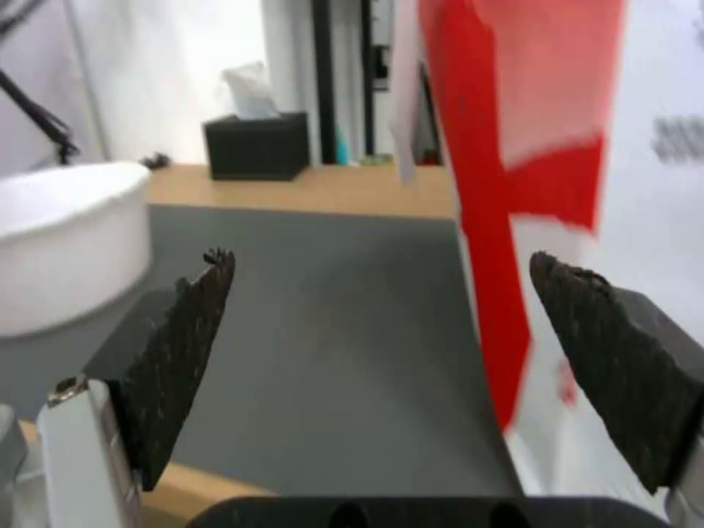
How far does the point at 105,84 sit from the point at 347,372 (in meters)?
1.024

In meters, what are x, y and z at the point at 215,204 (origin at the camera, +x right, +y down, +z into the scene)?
(-0.266, -0.088, 0.696)

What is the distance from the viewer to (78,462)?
2.41 inches

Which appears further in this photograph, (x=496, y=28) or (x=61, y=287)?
(x=61, y=287)

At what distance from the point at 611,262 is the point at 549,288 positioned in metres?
0.071

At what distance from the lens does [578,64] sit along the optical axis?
5.84 inches

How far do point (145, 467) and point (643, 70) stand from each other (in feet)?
0.633

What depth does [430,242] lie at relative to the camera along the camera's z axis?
513mm

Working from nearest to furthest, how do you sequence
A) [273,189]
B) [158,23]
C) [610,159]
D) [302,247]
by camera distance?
1. [610,159]
2. [302,247]
3. [273,189]
4. [158,23]

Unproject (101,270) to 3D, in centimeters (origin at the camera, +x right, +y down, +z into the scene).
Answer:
(-28.4, 0.5, 40.3)

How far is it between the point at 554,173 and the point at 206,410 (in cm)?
28.9

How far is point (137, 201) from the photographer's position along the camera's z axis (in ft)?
1.423

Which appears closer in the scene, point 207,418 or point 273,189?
point 207,418

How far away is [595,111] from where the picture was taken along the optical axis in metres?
0.149

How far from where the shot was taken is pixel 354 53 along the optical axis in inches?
55.74

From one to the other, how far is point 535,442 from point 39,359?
1.521 ft

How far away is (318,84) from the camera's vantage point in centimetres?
95.5

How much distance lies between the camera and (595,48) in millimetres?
143

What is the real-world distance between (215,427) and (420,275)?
26.4 centimetres

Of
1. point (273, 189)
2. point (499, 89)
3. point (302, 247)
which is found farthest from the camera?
point (273, 189)

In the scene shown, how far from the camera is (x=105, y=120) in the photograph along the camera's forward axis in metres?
1.004

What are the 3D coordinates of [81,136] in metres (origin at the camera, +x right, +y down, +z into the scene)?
(-0.748, -0.267, 0.982)
